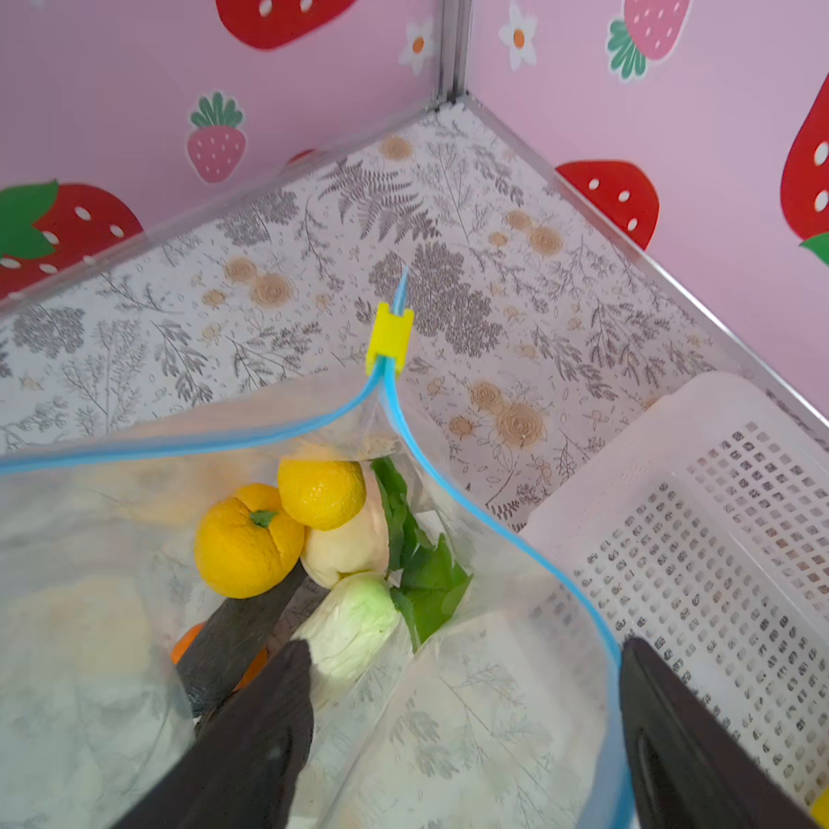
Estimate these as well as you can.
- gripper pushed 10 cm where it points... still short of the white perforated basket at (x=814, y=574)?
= Yes.
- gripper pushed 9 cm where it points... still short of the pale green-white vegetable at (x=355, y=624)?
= Yes.
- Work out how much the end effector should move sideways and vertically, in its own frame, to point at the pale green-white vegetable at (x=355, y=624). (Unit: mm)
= 66 to the left / 158 down
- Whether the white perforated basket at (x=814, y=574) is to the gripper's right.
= Yes.
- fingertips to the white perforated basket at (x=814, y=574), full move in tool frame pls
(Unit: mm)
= 286 to the right / 197 down / 212 forward
